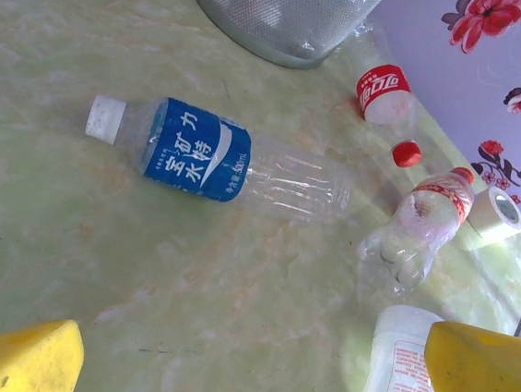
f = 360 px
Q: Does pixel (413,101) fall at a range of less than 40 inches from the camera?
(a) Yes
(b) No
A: a
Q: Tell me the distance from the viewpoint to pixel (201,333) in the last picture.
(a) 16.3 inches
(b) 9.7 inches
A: b
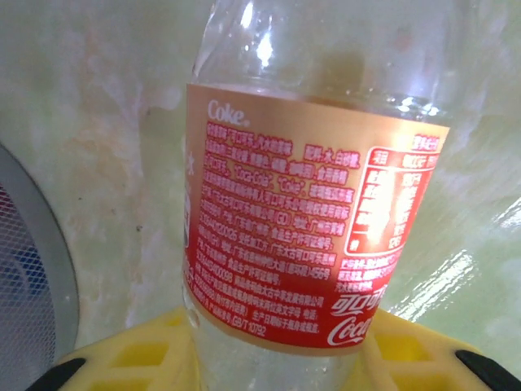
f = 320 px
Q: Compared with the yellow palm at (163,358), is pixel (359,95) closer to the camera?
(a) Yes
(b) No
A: b
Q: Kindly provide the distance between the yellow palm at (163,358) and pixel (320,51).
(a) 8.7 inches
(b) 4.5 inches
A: b
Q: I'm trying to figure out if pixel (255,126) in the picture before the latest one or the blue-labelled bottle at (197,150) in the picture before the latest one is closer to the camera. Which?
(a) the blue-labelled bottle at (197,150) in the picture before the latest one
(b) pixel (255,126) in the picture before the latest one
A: a
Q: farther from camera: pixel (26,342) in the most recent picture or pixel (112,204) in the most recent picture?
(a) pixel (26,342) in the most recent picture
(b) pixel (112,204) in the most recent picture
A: a
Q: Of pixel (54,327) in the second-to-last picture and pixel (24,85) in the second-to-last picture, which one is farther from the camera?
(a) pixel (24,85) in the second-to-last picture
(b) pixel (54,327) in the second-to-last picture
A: a
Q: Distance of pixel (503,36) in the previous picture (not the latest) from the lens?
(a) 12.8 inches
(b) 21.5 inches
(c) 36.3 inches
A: b
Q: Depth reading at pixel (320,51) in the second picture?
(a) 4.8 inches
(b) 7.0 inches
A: a
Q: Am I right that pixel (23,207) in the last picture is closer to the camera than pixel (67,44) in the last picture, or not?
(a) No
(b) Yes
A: a
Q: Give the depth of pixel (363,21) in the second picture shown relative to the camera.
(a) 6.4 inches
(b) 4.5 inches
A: b
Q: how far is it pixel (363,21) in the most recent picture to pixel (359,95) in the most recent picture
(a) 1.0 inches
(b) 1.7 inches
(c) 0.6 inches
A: a
